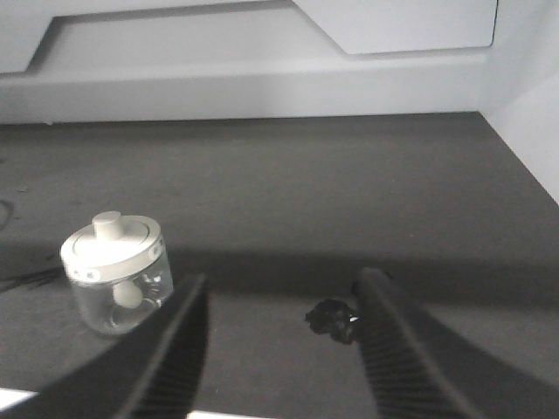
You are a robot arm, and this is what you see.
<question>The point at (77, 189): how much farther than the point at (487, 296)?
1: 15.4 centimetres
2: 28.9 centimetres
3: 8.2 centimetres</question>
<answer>2: 28.9 centimetres</answer>
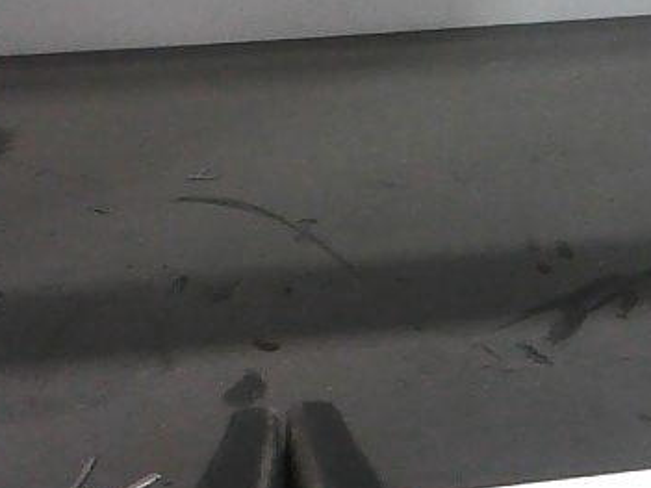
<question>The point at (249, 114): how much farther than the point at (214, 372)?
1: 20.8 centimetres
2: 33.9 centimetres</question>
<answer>2: 33.9 centimetres</answer>
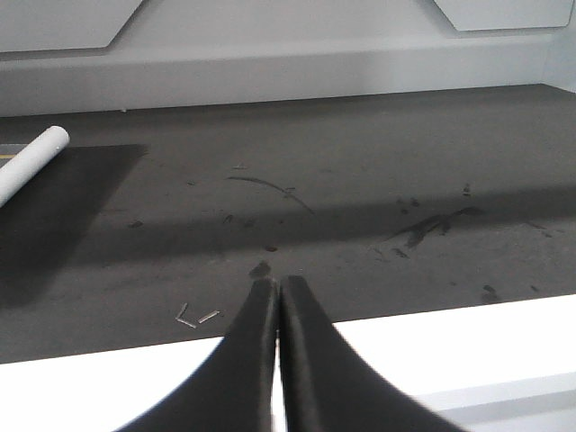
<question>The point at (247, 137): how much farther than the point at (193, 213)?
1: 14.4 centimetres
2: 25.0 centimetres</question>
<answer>2: 25.0 centimetres</answer>
